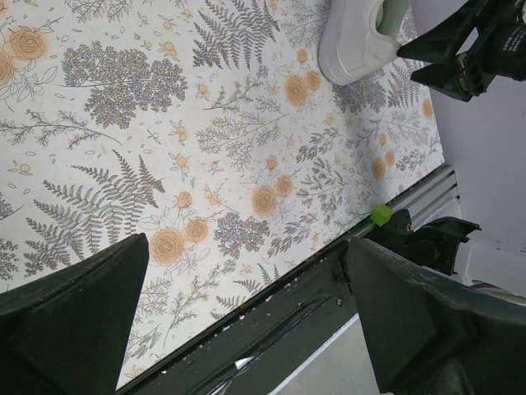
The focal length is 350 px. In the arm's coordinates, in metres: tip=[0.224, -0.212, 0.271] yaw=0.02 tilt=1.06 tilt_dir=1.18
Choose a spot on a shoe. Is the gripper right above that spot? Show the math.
Shoe: pixel (359, 45)
Where the gripper would land: (101, 230)
Error right in the picture ~ 0.312 m
Error up in the picture ~ 0.253 m
Picture right, in the arm's axes = (cos(yaw), sin(yaw)) = (cos(0.02), sin(0.02)) = (1.000, 0.020)
Picture up, in the arm's axes = (-sin(yaw), cos(yaw)) = (-0.020, 1.000)
Move = error right * picture right + error up * picture up = 0.312 * (1.000, 0.020) + 0.253 * (-0.020, 1.000) = (0.307, 0.259) m
Goal = tip + move = (0.224, -0.212) + (0.307, 0.259) = (0.531, 0.047) m
Length of the move = sqrt(0.307**2 + 0.259**2) = 0.402 m
Lined up (within 0.02 m)? 0.402 >= 0.02, so no
